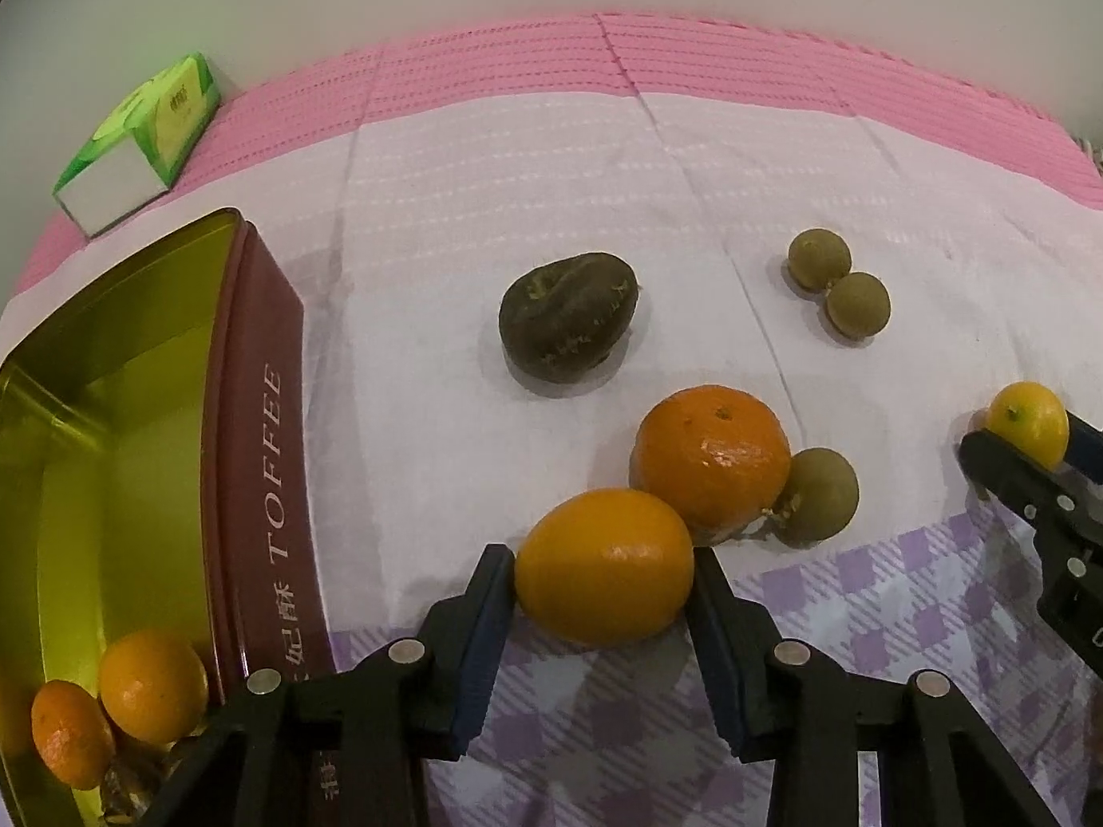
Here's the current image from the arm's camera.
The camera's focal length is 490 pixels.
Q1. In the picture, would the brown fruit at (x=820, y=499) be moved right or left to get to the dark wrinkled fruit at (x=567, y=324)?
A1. left

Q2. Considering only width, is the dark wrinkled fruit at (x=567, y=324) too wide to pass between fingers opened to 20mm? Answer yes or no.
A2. yes

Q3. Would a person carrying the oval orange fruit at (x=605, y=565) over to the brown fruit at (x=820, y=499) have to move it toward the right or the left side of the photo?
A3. right

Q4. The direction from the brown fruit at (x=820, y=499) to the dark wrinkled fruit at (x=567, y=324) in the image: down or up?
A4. up

